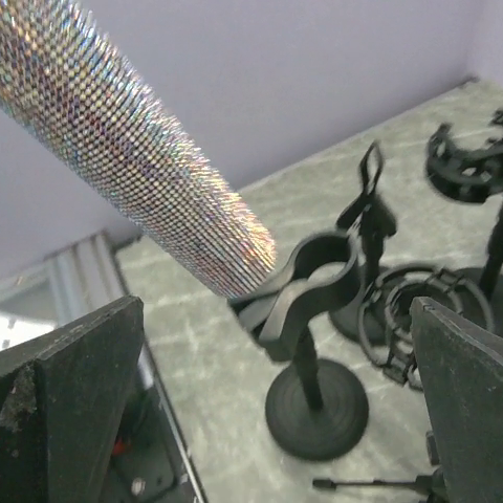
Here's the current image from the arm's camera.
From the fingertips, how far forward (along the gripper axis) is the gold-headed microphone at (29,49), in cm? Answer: About 5.0 cm along the axis.
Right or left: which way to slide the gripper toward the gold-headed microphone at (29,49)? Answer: I'm going with left.
